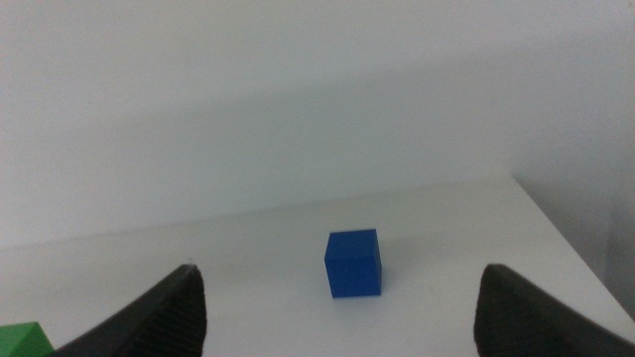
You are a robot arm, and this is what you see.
> After rotating the image 180 degrees, would the green cube @ (25, 342) be shown higher than the blue cube @ (351, 258)?
(A) no
(B) yes
(B) yes
> Is the x-value of the green cube @ (25, 342) larger than that of the blue cube @ (351, 258) in the image?
(A) yes
(B) no
(B) no
> If I tell someone standing where the camera is to look left of the blue cube @ (351, 258) to find the green cube @ (25, 342), is that correct advice?
(A) yes
(B) no
(A) yes
